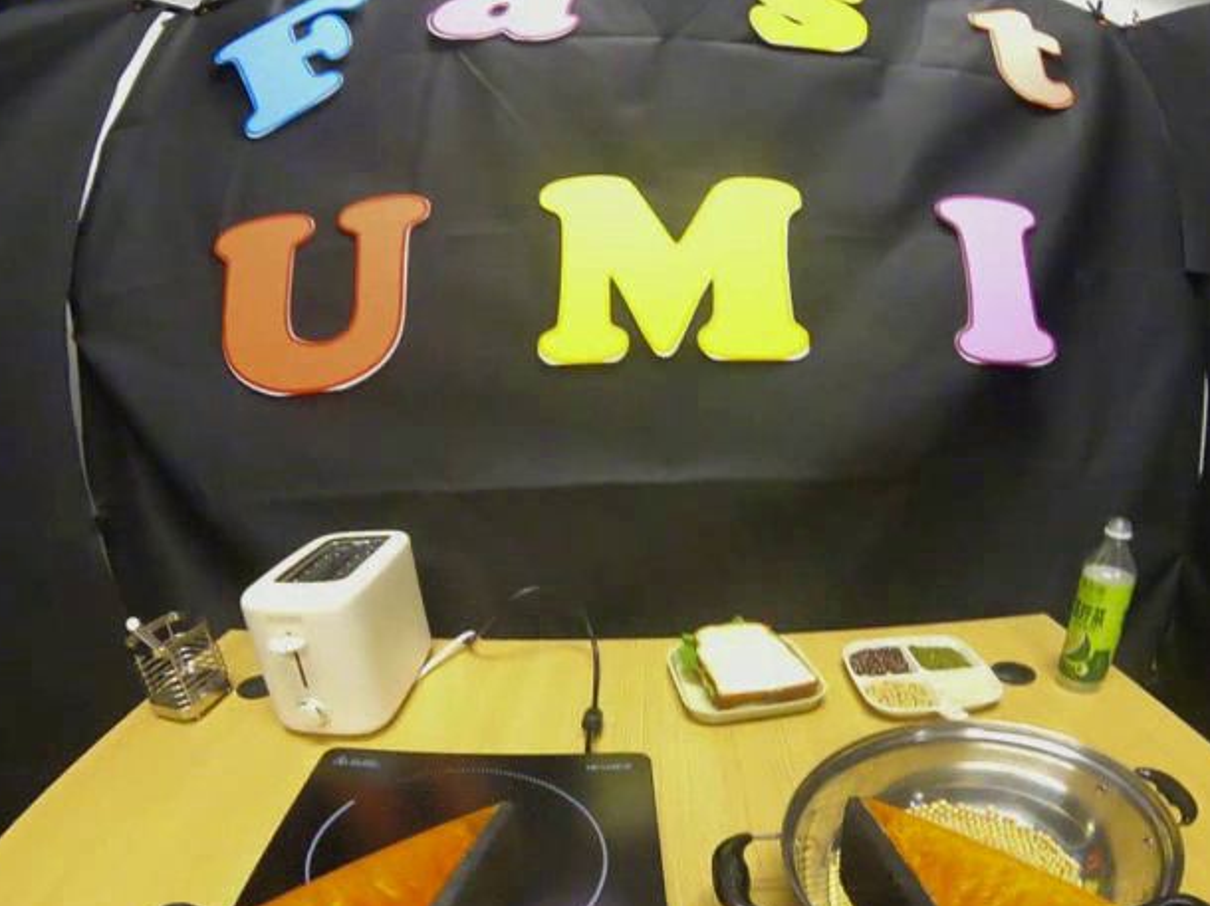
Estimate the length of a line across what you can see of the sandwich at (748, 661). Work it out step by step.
Actual span: about 10.8 cm
Edge pixels: (693, 668), (797, 655)
Span in pixels = sqrt((797 - 693)^2 + (668 - 655)^2) = 105 px
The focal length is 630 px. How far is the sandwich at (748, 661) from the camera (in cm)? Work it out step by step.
Distance = focal length * actual span / span in pixels = 630 * 10.8 / 105 = 64.8 cm
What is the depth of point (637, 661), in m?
0.70
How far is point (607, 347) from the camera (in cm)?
75.2
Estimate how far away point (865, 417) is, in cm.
80.1
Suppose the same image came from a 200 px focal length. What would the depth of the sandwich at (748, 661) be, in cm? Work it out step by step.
Distance = focal length * actual span / span in pixels = 200 * 10.8 / 105 = 20.6 cm
